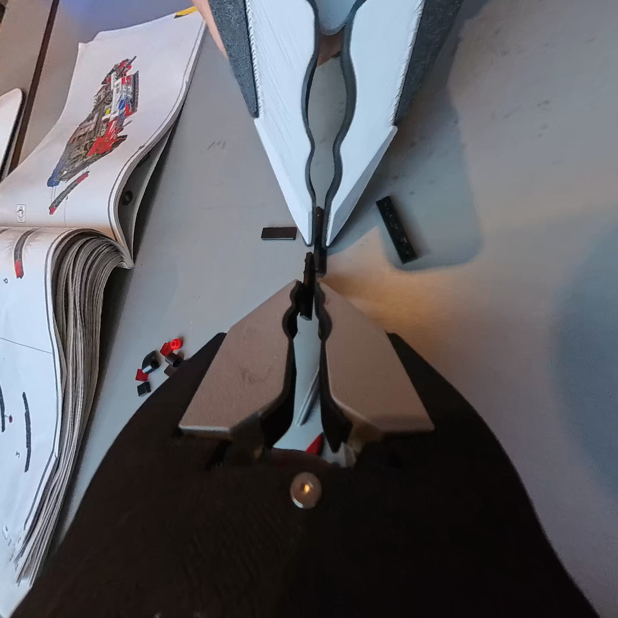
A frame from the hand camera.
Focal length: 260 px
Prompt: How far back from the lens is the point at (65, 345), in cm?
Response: approx. 17.9 centimetres

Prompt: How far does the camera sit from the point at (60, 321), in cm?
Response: approx. 17.5 centimetres

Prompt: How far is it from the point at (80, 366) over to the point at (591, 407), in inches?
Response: approx. 11.3 inches

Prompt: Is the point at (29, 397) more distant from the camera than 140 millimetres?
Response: yes

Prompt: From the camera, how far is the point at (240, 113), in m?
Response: approx. 0.206 metres

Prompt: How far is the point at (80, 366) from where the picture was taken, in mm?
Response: approx. 184 millimetres

